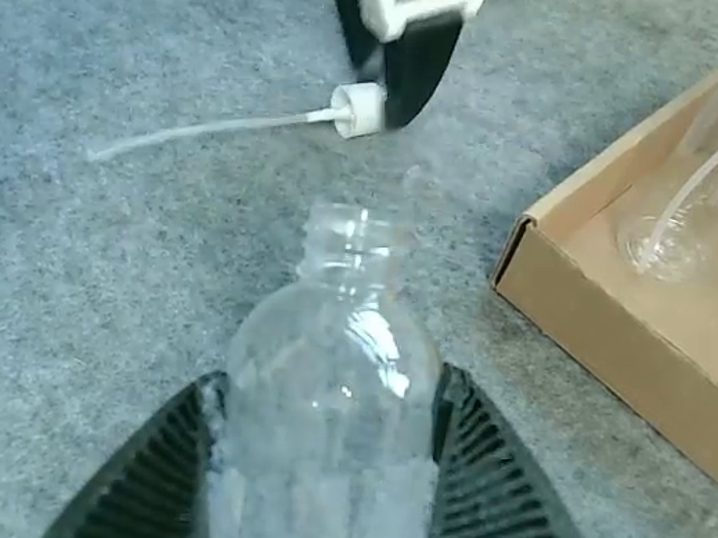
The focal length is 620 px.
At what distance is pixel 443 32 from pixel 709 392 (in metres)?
0.14

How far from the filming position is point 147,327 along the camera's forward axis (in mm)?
216

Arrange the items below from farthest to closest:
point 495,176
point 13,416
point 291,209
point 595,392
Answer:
point 495,176 > point 291,209 > point 595,392 > point 13,416

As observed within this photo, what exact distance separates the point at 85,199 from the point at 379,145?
0.13 metres

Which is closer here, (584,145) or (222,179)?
(222,179)

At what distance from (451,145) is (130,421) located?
7.14 inches

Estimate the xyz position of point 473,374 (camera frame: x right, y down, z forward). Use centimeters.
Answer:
(4.0, 3.7, 21.9)

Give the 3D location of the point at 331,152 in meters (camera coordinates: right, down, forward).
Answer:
(-0.012, -0.052, 0.278)

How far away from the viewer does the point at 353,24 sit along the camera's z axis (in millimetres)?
253

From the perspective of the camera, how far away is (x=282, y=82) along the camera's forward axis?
0.994ft

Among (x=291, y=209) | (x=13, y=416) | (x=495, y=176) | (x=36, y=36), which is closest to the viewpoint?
(x=13, y=416)

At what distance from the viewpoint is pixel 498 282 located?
236 millimetres

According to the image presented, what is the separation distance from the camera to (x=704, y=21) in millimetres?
378

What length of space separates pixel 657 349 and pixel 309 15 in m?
0.25

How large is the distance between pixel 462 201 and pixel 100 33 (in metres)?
0.20

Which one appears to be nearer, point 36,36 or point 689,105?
point 689,105

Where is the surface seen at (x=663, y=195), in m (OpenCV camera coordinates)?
(0.135, -0.033, 0.280)

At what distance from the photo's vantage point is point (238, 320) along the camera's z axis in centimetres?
22.2

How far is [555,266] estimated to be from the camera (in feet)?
0.68

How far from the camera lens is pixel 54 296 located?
219 millimetres

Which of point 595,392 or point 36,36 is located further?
point 36,36

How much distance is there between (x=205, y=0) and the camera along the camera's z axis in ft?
1.10

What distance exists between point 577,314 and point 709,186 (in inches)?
4.91
